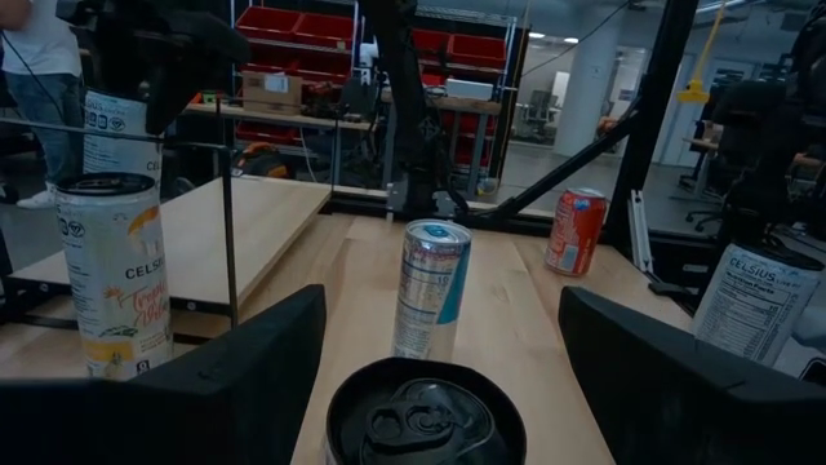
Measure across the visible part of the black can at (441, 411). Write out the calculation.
Physical span ≈ 5.3 cm
Edge pixels: (328, 411), (516, 411)
Span in the image = 516 − 328 = 188 px
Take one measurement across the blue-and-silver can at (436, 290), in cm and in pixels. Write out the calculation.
Physical span ≈ 5.0 cm
Edge pixels: (400, 286), (463, 293)
Span in the image = √((463 − 400)² + (293 − 286)²) = 63 px
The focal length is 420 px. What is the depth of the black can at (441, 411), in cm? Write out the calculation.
Depth = focal length × physical span / span in the image = 420 × 5.3 / 188 = 11.8 cm
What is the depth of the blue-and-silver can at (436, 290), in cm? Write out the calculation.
Depth = focal length × physical span / span in the image = 420 × 5.0 / 63 = 33.3 cm
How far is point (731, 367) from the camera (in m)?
0.07
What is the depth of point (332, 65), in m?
3.46
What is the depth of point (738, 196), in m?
0.74
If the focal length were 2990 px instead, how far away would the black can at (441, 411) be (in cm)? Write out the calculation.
Depth = focal length × physical span / span in the image = 2990 × 5.3 / 188 = 84.3 cm
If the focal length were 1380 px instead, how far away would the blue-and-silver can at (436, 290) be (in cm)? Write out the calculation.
Depth = focal length × physical span / span in the image = 1380 × 5.0 / 63 = 109.5 cm
